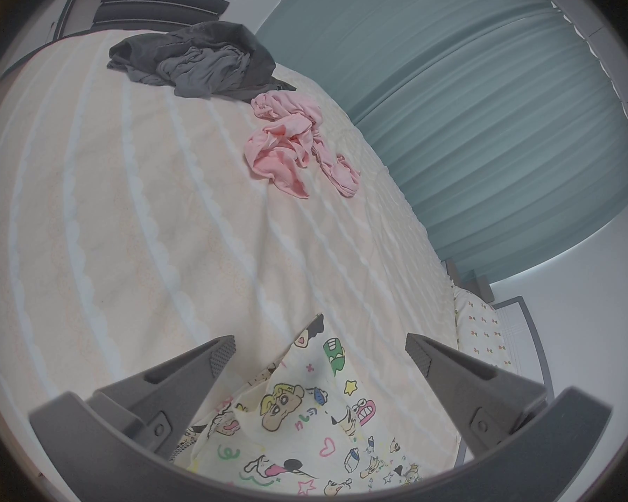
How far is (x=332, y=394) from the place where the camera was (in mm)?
154

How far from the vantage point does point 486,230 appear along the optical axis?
40.17 inches

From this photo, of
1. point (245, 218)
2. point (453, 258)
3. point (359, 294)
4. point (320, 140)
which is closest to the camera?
point (245, 218)

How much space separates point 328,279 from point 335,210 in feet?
0.539

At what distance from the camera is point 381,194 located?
2.173 ft

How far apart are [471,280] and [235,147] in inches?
68.85

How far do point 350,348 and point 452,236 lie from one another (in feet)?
4.475

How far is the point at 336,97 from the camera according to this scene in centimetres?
111.4

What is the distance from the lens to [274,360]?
0.168 m

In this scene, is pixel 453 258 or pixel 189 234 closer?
pixel 189 234

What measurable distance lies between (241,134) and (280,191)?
0.135m

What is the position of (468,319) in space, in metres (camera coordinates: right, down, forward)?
(0.801, 0.360, 0.721)

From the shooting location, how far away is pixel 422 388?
32.4 centimetres

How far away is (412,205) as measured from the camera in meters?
1.218

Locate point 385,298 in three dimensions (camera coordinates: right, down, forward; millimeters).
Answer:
(147, 99, 354)

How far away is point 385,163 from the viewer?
1194mm

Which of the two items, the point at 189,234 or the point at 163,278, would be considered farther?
the point at 189,234

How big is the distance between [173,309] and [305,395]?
0.139 metres

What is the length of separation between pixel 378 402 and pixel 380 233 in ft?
1.279

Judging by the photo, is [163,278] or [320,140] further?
[320,140]

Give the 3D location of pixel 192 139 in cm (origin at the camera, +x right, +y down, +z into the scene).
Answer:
(-17.7, -16.1, 20.8)

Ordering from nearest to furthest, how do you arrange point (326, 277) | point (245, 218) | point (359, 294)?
point (245, 218) < point (326, 277) < point (359, 294)

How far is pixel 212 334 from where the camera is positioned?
14.3 centimetres
